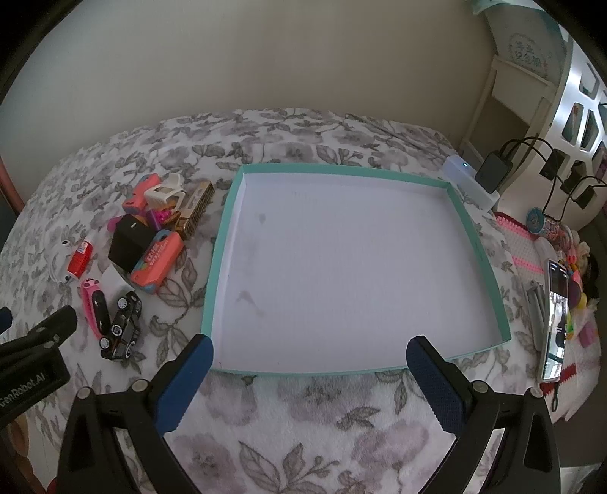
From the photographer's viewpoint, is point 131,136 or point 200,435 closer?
point 200,435

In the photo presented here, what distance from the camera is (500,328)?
18.3cm

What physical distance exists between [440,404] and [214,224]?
0.27 metres

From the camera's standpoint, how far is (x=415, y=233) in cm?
26.0

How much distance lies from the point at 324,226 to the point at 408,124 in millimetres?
405

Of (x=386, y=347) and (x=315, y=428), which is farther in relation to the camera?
(x=386, y=347)

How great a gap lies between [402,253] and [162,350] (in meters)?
0.27

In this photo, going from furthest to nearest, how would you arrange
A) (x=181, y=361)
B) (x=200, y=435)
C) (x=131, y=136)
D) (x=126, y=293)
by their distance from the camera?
(x=131, y=136) > (x=126, y=293) > (x=200, y=435) > (x=181, y=361)

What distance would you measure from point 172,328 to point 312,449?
0.17 metres

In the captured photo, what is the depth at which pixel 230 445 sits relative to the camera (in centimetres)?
14.4

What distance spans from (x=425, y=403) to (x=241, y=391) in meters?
0.16

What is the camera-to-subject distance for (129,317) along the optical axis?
0.548 ft

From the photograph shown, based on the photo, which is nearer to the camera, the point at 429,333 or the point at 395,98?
the point at 429,333

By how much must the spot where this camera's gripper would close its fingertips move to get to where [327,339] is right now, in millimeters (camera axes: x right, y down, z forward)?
(16, 25, 66)

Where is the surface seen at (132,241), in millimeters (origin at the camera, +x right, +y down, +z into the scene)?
(-174, -26, 184)

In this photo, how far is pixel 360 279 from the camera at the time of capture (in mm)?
225

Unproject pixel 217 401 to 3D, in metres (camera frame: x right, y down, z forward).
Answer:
(-0.076, 0.112, 0.163)

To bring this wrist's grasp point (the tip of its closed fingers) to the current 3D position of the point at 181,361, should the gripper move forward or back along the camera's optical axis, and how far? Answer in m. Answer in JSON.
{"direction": "back", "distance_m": 0.053}

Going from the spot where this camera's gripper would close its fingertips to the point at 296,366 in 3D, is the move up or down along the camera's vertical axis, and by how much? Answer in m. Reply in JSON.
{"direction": "down", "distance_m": 0.045}

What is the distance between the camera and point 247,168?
26.5 centimetres

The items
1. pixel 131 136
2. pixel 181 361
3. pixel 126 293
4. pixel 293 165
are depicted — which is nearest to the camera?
pixel 181 361

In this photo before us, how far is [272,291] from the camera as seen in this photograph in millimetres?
215

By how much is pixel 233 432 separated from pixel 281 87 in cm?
61.0

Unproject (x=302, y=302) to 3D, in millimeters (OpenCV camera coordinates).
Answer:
(-5, 31, 211)

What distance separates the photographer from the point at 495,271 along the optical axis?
243mm

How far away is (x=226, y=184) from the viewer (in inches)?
11.37

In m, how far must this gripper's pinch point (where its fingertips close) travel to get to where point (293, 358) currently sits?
0.07
